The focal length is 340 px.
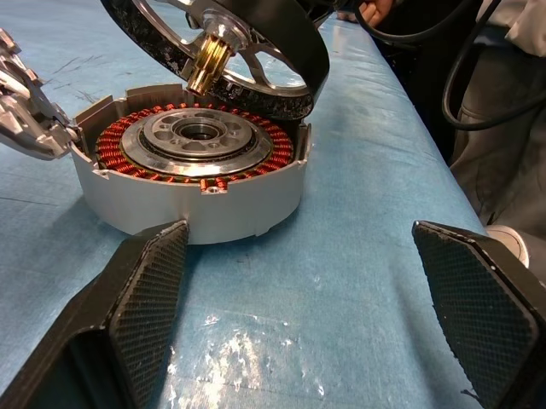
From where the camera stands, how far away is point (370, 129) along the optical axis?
0.761 ft

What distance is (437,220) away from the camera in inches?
6.17

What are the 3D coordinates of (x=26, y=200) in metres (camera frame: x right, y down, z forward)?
(-0.099, -0.003, 0.133)

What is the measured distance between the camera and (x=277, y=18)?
3.75 inches

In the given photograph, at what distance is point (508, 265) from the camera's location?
6.8 cm

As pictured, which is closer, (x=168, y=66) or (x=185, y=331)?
(x=185, y=331)

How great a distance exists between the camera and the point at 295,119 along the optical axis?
0.150 m

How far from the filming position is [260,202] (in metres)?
0.115

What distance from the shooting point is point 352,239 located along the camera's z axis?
0.452 feet

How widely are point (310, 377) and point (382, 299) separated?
0.128 ft

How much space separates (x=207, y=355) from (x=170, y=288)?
0.072ft

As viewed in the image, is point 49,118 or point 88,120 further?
point 88,120

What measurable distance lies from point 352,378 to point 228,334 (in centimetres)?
3.7

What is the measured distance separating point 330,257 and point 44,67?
272mm

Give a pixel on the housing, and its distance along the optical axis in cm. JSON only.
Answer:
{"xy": [188, 174], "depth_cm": 11.1}

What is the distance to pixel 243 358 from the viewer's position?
94mm

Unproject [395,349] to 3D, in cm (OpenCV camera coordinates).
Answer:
(3.7, 4.3, 10.1)

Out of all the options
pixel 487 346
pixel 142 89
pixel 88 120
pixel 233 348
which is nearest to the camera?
pixel 487 346
